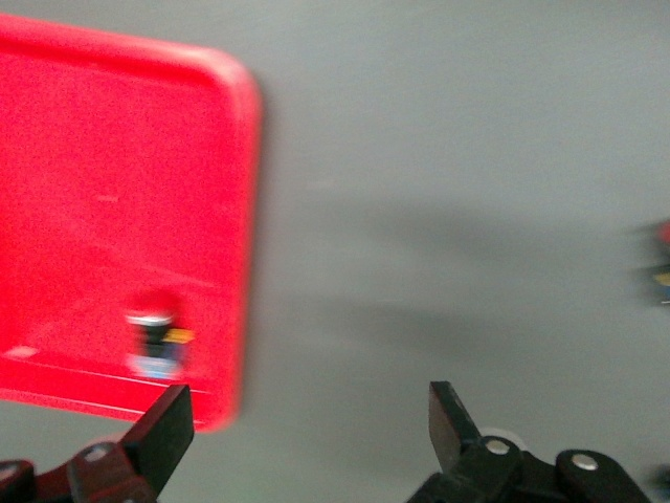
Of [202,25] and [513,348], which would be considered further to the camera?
[513,348]

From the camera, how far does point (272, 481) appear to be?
439mm

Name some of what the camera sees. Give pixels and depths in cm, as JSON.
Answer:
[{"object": "red tray", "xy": [94, 157], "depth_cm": 32.5}, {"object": "red button", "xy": [157, 337], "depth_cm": 35.8}]

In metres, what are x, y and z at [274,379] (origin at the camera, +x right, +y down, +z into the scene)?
(-0.061, 0.120, 0.391)

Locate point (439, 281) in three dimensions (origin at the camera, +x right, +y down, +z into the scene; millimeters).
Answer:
(86, 22, 346)

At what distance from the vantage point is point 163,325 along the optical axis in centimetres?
36.1

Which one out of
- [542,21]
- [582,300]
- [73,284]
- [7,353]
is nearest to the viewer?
[542,21]

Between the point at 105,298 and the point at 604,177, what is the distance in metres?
0.434

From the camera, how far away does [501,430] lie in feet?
1.302

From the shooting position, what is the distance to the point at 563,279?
0.339 meters

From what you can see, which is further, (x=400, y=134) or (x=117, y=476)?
(x=400, y=134)

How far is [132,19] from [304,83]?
0.130 metres

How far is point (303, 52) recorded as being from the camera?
0.290 metres

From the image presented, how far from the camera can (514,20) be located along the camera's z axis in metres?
0.275

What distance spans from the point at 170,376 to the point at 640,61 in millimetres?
459

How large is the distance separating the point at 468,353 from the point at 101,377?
14.10 inches

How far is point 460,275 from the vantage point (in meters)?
0.343

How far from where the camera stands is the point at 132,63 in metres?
0.291
